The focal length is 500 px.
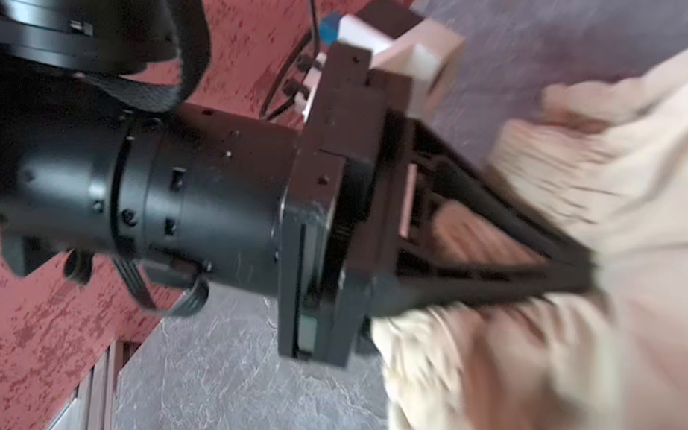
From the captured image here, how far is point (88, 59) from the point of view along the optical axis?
14.1 centimetres

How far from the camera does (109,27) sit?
0.14 meters

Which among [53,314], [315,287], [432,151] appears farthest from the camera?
[53,314]

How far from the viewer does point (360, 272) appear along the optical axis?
0.442 feet

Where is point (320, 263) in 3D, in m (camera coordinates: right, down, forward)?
(-0.006, 0.012, 0.133)

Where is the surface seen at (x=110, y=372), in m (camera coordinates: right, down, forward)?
(-0.246, 0.156, 0.522)

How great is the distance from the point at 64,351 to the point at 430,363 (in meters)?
0.53

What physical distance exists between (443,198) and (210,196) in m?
0.08

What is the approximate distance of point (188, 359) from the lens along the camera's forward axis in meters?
0.41

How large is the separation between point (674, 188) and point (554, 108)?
75mm

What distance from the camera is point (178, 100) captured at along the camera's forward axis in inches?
5.90

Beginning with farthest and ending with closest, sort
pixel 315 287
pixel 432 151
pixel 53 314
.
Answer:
pixel 53 314 > pixel 432 151 > pixel 315 287

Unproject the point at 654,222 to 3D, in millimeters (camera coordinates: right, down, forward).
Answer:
(107, 3, 173)

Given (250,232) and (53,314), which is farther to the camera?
(53,314)

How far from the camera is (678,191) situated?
171 mm

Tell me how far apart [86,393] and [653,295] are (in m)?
0.55

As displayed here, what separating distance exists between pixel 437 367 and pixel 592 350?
0.183 feet

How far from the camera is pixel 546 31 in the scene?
29.9 centimetres

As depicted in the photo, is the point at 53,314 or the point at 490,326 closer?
the point at 490,326

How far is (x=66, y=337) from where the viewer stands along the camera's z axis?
538mm

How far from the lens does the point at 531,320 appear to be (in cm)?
16.1

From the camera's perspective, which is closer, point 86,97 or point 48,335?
point 86,97

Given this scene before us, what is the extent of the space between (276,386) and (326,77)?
0.727 ft
